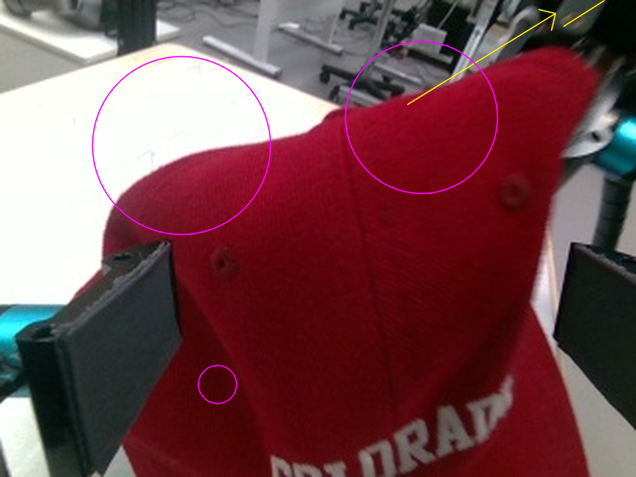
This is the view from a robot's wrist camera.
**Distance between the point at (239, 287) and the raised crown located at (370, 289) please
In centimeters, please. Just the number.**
3.1

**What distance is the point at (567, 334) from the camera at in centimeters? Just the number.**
9.0

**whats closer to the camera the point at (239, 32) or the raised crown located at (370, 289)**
raised crown located at (370, 289)

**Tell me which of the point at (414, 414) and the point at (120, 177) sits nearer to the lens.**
point at (414, 414)

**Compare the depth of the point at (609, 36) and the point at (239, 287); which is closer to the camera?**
point at (239, 287)

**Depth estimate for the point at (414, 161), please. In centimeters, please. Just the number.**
9.6

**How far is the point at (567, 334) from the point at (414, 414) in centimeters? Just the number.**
4.0

